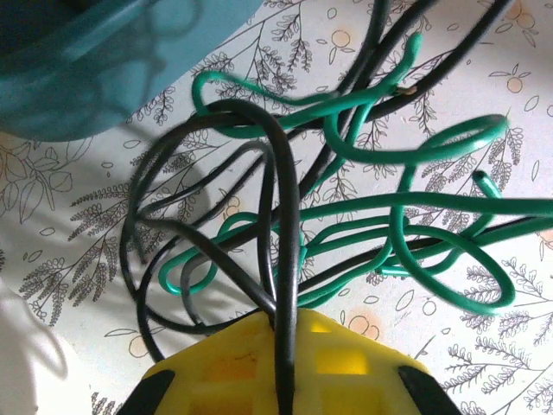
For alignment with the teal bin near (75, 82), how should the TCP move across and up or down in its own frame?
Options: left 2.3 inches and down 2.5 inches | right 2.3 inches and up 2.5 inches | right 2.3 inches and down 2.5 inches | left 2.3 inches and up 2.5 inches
left 2.3 inches and up 2.5 inches
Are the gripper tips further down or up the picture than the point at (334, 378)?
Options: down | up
up
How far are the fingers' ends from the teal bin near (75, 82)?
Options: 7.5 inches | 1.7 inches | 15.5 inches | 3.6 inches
3.6 inches
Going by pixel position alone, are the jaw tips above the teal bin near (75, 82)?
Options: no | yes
no
